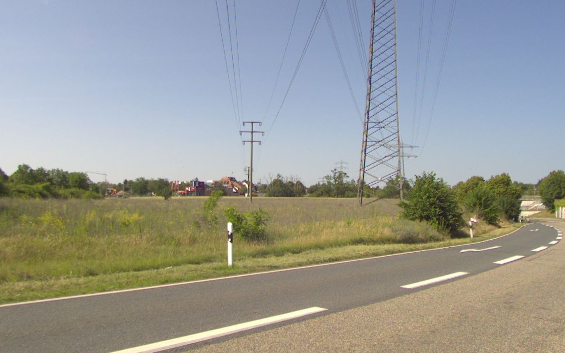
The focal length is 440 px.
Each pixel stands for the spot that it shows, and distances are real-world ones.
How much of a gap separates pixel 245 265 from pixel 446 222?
21.7 meters

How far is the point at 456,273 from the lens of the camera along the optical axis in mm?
10528

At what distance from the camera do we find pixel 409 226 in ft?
78.9

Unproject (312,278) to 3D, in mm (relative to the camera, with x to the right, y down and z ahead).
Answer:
(637, 2116, 9352)

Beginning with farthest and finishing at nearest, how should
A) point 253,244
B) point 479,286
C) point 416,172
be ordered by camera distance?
1. point 416,172
2. point 253,244
3. point 479,286

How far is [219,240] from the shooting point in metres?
15.4

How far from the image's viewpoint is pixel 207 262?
39.5 feet

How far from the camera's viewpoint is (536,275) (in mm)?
10402

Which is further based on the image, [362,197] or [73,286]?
[362,197]

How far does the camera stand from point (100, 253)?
12.4 metres

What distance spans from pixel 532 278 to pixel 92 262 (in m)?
10.5

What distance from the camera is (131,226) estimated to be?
2195 centimetres

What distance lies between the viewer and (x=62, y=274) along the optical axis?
31.0 feet

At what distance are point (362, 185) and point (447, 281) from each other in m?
55.8

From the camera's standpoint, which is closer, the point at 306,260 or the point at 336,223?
the point at 306,260

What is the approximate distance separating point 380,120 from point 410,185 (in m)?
35.6

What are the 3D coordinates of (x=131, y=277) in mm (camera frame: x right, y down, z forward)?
(-3280, 2110, 9283)

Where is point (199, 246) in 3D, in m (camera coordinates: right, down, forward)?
(-2.83, 2.30, 14.67)

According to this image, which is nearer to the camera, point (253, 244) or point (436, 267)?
point (436, 267)

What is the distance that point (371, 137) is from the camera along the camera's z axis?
70.0 meters

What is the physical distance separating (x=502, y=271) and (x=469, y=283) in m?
2.55

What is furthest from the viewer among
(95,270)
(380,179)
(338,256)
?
(380,179)

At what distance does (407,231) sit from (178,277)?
15739 mm
